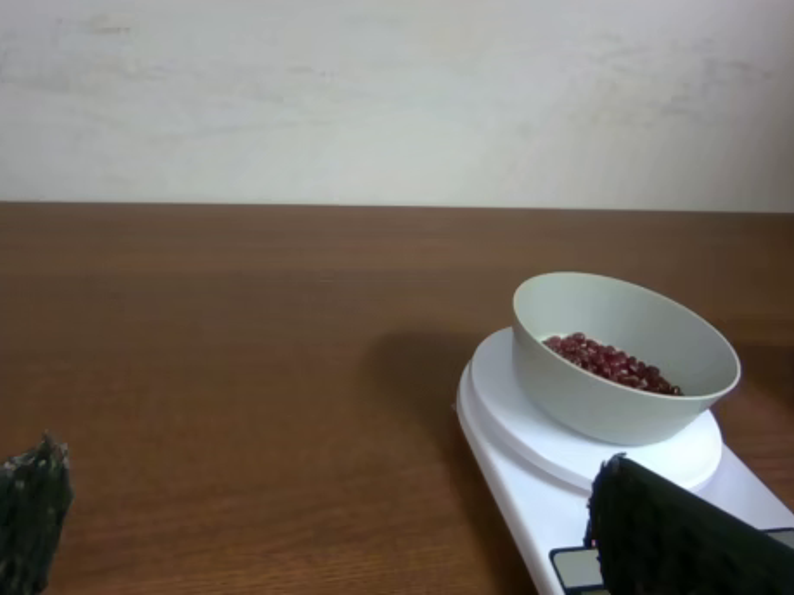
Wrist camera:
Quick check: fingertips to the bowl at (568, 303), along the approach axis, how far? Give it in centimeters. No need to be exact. about 25 cm
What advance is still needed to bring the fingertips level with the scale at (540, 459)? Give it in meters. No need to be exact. about 0.15 m
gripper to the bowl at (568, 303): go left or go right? right
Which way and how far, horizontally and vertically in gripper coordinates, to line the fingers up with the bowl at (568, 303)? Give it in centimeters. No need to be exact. right: 15 cm; down: 10 cm
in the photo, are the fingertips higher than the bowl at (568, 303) no
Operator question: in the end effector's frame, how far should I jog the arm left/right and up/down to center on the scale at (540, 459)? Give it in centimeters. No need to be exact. right: 10 cm; down: 14 cm
